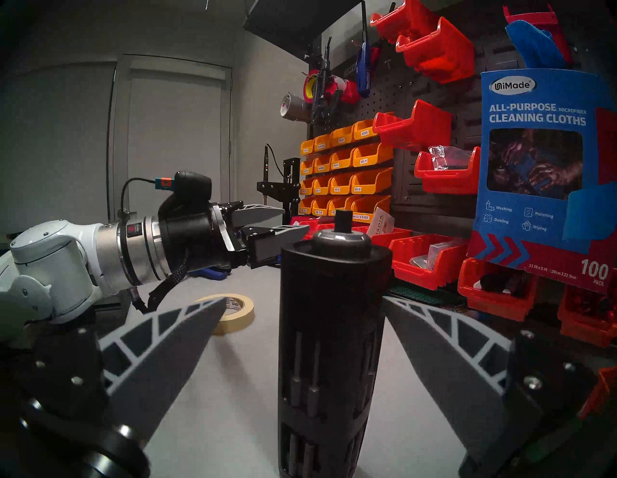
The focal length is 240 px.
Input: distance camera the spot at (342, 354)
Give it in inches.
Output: 4.5 in
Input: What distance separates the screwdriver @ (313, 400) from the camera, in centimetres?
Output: 12.0 cm
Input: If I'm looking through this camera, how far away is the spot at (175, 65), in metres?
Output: 1.914 m
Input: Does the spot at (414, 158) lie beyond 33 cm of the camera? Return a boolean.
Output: True
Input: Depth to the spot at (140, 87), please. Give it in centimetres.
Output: 183.3 cm
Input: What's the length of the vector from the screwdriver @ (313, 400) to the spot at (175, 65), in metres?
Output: 2.765 m
